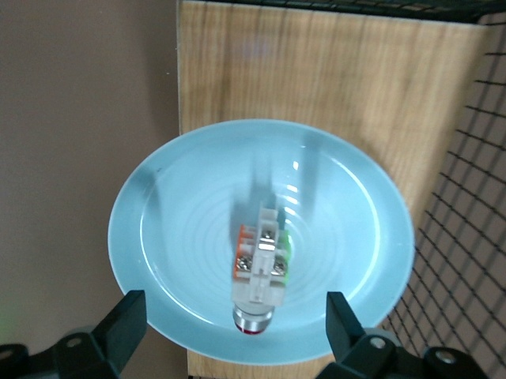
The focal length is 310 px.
distance from the red button at (258, 270) to the plate at (173, 213) is roughly 6 cm
Edge to edge, the red button spans 3 cm.
End to end, the red button spans about 8 cm.
